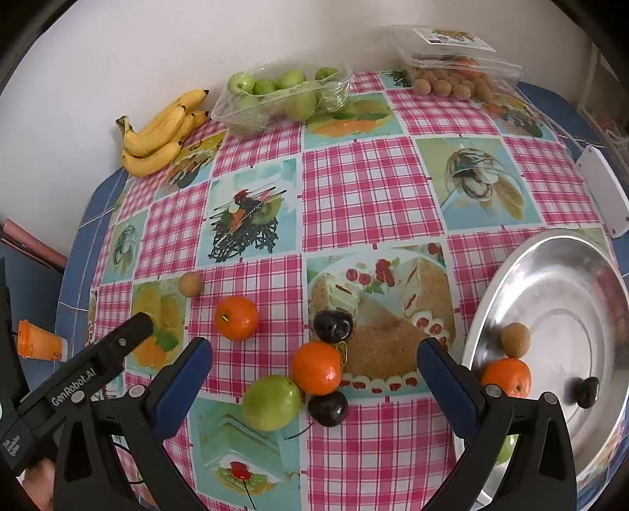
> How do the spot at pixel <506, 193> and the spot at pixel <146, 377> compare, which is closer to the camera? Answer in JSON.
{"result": "spot at pixel <506, 193>"}
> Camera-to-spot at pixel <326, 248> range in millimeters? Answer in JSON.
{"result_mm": 206}
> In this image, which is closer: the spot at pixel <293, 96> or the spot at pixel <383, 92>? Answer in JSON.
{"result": "spot at pixel <293, 96>"}
